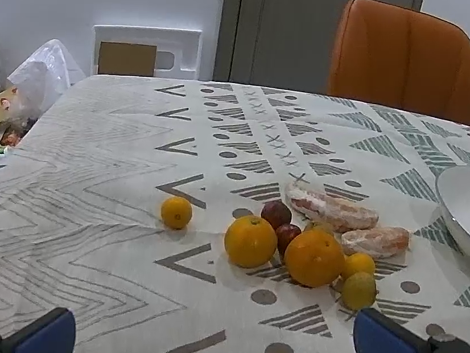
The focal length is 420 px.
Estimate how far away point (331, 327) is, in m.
0.271
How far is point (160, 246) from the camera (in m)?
0.314
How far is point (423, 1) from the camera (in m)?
1.601
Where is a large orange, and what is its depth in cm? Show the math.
Location: (313, 258)
Endpoints: (294, 238), (334, 279)
Apparent span = √((334 − 294)² + (279 − 238)²) = 57 px
Actual span ≈ 4.2 cm
Distance from the camera = focal length × actual span ÷ apparent span = 420 × 4.2 ÷ 57 = 30.9 cm
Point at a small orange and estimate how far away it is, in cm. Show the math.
Location: (250, 240)
Endpoints: (240, 217), (260, 265)
Apparent span = √((260 − 240)² + (265 − 217)²) = 52 px
Actual span ≈ 3.8 cm
Distance from the camera = focal length × actual span ÷ apparent span = 420 × 3.8 ÷ 52 = 30.7 cm
